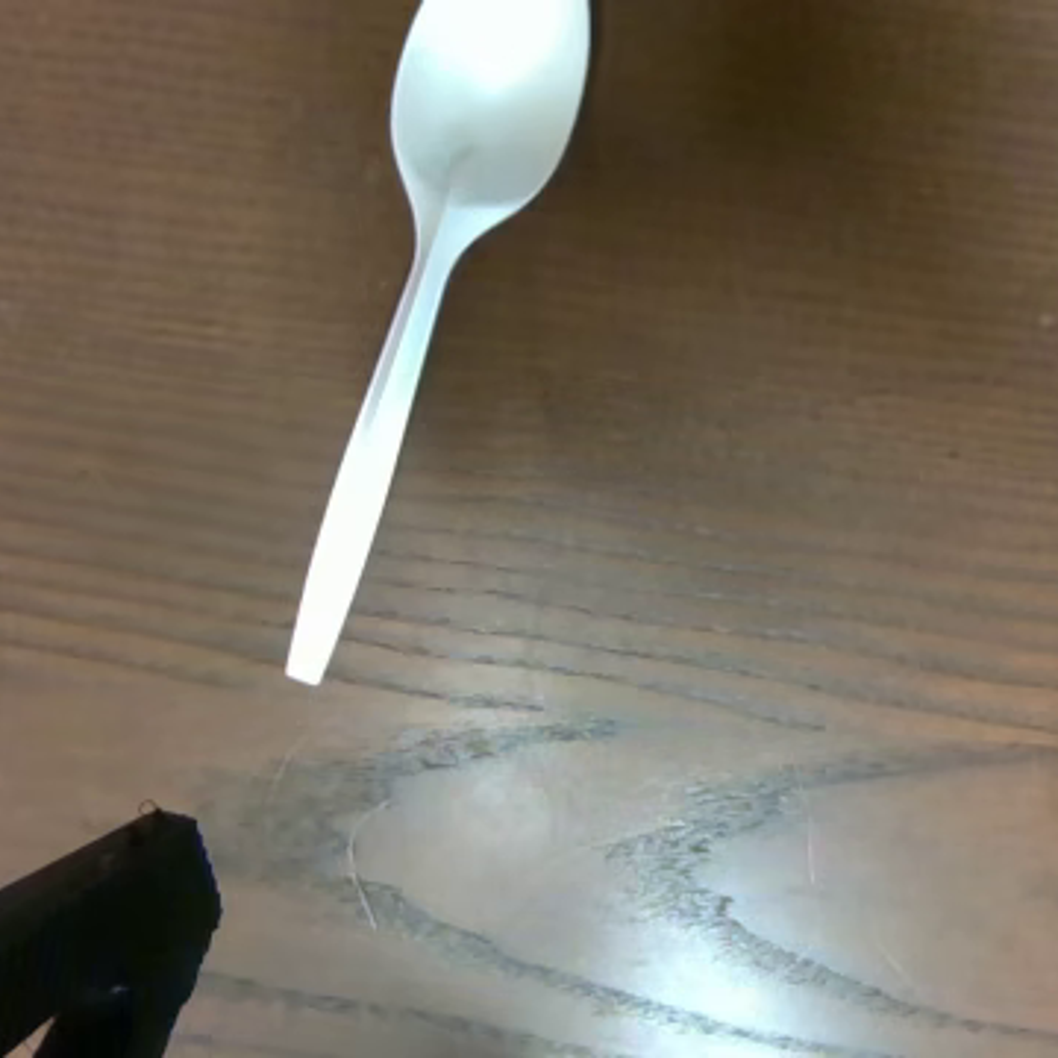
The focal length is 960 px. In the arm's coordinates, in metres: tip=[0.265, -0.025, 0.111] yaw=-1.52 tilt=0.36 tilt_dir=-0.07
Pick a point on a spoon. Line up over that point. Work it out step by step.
Spoon: at (492, 74)
Where the gripper would land: (616, 622)
Offset right in the picture ~ -0.027 m
Offset up in the picture ~ 0.118 m
Picture right, in the arm's axes = (cos(yaw), sin(yaw)) = (cos(-1.52), sin(-1.52)) = (0.051, -0.999)
Picture up, in the arm's axes = (-sin(yaw), cos(yaw)) = (0.999, 0.051)
Move = offset right * picture right + offset up * picture up = -0.027 * (0.051, -0.999) + 0.118 * (0.999, 0.051) = (0.117, 0.033) m
Goal = tip + move = (0.265, -0.025) + (0.117, 0.033) = (0.382, 0.008) m
Length of the move = sqrt(0.117**2 + 0.033**2) = 0.122 m
Lined up before the move (within 0.02 m)? 0.122 >= 0.02, so no
